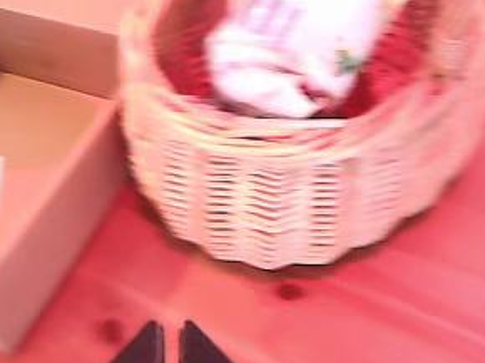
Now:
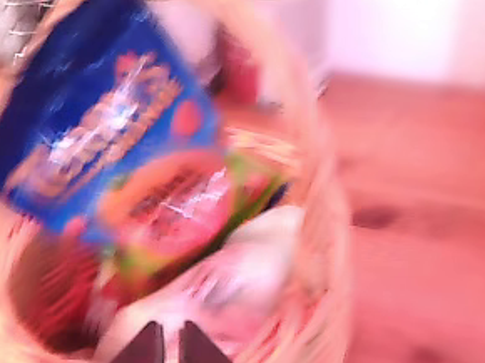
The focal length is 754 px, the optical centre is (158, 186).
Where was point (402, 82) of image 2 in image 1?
out of view
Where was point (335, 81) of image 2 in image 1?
out of view
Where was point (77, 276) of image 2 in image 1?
hidden
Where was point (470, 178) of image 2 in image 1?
out of view
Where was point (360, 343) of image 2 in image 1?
out of view
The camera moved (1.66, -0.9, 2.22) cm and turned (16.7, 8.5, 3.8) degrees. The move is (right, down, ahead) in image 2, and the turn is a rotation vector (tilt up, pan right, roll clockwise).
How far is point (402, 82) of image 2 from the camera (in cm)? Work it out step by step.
Same point in image 1: out of view, so can't triangulate
Depth ≈ 73.0 cm
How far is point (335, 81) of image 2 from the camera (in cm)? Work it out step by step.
Same point in image 1: out of view, so can't triangulate
Depth ≈ 74.5 cm
